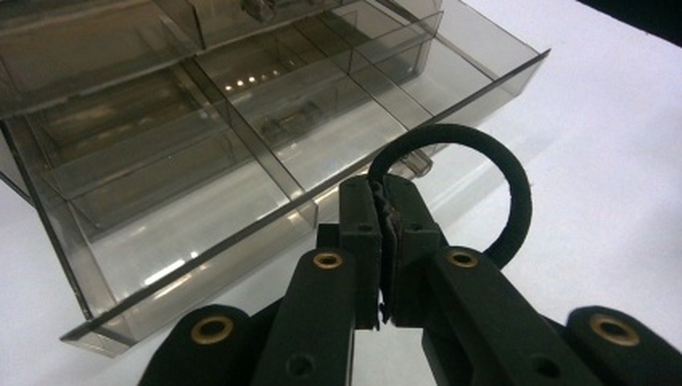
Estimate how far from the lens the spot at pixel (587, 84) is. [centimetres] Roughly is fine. 27 centimetres
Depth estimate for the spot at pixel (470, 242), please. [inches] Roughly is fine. 7 inches
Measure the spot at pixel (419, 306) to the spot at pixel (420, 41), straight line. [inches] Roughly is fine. 7 inches
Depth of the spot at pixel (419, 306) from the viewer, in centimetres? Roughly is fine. 8 centimetres
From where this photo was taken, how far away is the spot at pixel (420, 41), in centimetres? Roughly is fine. 22 centimetres
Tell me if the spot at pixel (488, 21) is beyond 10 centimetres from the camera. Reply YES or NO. YES
